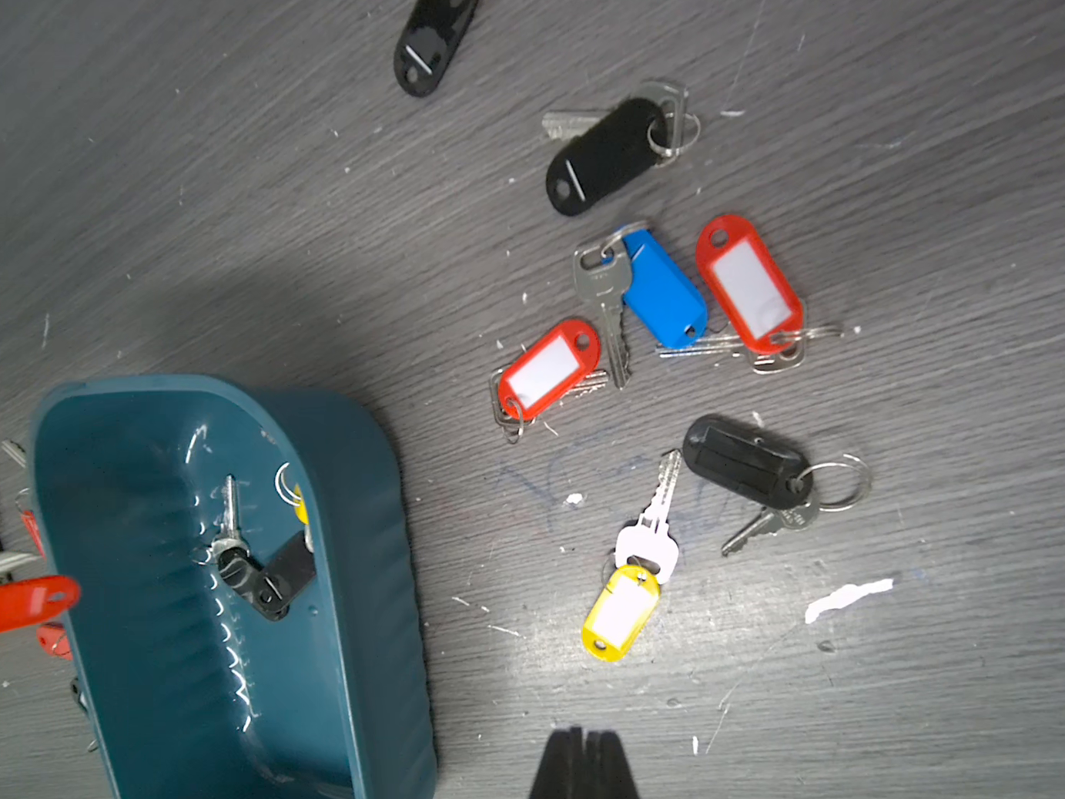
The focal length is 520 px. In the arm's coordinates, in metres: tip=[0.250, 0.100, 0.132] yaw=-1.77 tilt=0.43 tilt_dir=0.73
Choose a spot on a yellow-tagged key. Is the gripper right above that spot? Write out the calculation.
Yellow-tagged key: pixel (618, 616)
Spot straight below the gripper: (708, 529)
Error right in the image: about -0.035 m
Error up in the image: about -0.040 m
Image right, in the arm's axes = (cos(yaw), sin(yaw)) = (cos(-1.77), sin(-1.77)) = (-0.198, -0.980)
Image up, in the arm's axes = (-sin(yaw), cos(yaw)) = (0.980, -0.198)
Move = error right * image right + error up * image up = -0.035 * (-0.198, -0.980) + (-0.040) * (0.980, -0.198) = (-0.032, 0.042) m
Goal = tip + move = (0.250, 0.100) + (-0.032, 0.042) = (0.218, 0.142) m
Distance to move = sqrt((-0.032)^2 + 0.042^2) = 0.053 m
Lined up (within 0.02 m)? 0.053 >= 0.02, so no
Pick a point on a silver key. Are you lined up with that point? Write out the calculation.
Silver key: pixel (778, 519)
Spot straight below the gripper: (708, 529)
Error right in the image: about 0.027 m
Error up in the image: about 0.008 m
Image right, in the arm's axes = (cos(yaw), sin(yaw)) = (cos(-1.77), sin(-1.77)) = (-0.198, -0.980)
Image up, in the arm's axes = (-sin(yaw), cos(yaw)) = (0.980, -0.198)
Move = error right * image right + error up * image up = 0.027 * (-0.198, -0.980) + 0.008 * (0.980, -0.198) = (0.002, -0.028) m
Goal = tip + move = (0.250, 0.100) + (0.002, -0.028) = (0.252, 0.072) m
Distance to move = sqrt(0.002^2 + (-0.028)^2) = 0.028 m
Lined up (within 0.02 m)? 0.028 >= 0.02, so no
